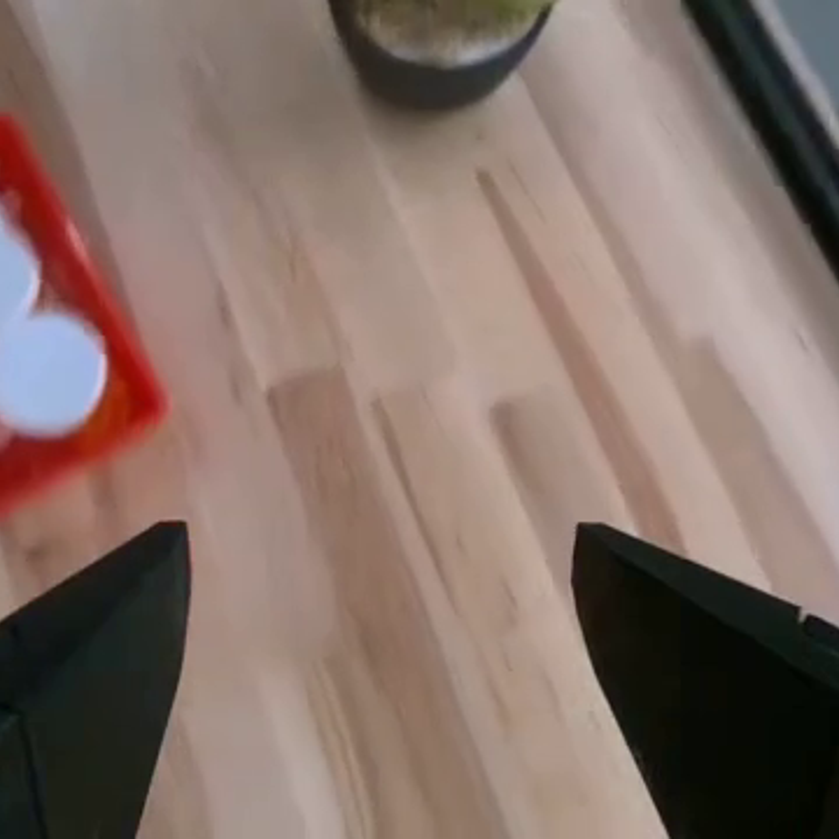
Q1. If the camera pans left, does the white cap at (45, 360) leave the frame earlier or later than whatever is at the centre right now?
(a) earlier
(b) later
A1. (b)

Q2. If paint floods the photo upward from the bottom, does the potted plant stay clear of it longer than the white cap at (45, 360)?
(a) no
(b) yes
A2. (b)

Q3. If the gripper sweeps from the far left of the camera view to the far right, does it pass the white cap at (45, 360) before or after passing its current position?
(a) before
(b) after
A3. (a)

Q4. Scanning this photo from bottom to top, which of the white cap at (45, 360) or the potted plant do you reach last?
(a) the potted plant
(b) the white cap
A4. (a)

